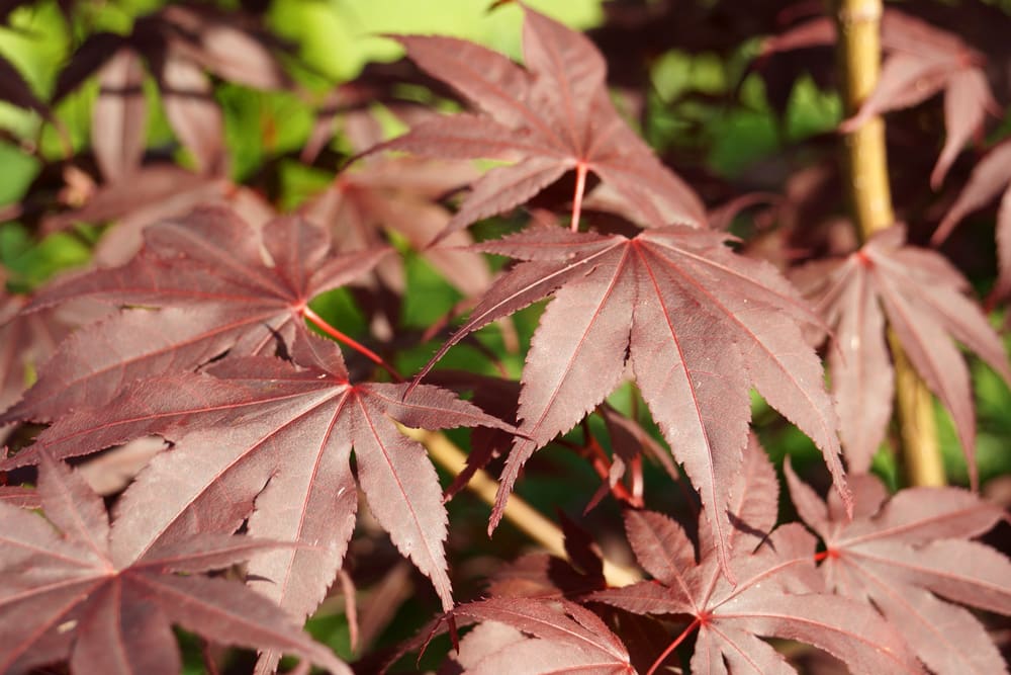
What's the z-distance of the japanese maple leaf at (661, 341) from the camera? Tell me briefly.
Maybe 25.2 cm.
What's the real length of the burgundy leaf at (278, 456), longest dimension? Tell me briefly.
Roughly 8.7 cm.
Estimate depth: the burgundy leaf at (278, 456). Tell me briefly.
Roughly 25.0 cm.
